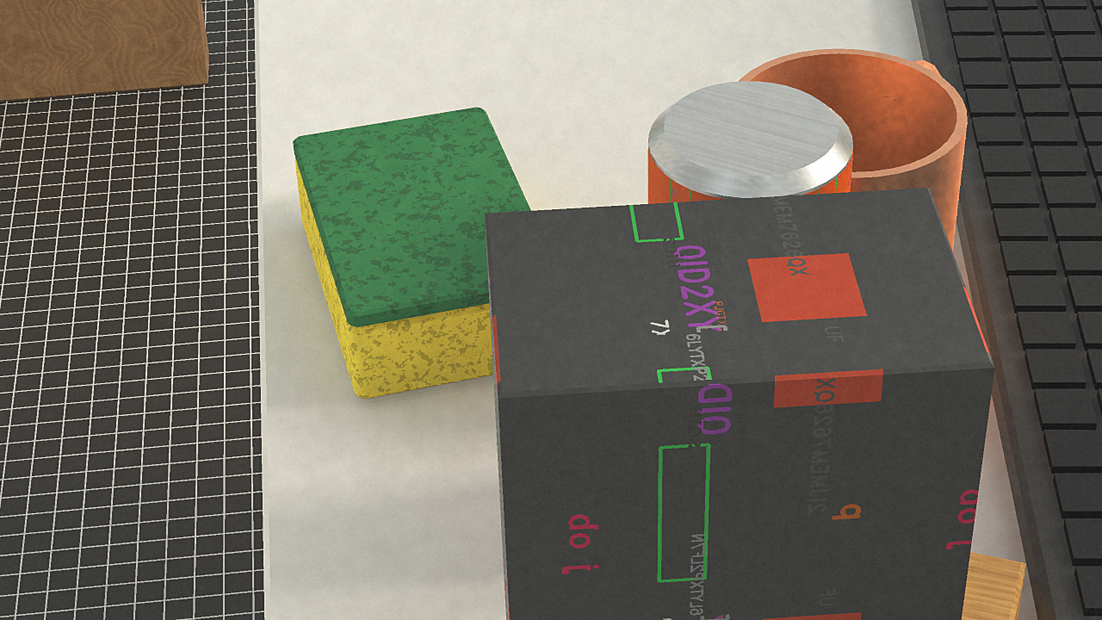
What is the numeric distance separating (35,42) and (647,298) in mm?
1730

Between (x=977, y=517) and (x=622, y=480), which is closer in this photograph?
(x=622, y=480)

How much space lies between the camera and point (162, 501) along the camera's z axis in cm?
165.0

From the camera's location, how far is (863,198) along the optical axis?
18.64 inches

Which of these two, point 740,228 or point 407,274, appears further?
point 407,274

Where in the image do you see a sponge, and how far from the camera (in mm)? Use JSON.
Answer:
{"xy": [406, 244], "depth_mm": 683}

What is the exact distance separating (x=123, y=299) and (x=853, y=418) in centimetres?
148.7

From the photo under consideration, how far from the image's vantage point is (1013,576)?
0.576m

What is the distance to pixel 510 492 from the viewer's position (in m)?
0.439

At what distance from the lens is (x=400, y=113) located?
811mm

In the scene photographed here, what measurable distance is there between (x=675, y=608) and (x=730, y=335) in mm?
66

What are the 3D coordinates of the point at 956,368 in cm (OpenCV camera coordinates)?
(8.1, 1.2, 42.7)

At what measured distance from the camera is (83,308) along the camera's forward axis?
1846mm

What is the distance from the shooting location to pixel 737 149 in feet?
1.787

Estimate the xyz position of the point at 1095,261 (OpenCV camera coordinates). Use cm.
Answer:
(17.8, -1.6, 69.8)

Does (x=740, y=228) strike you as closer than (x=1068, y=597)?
Yes

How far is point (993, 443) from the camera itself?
2.147ft
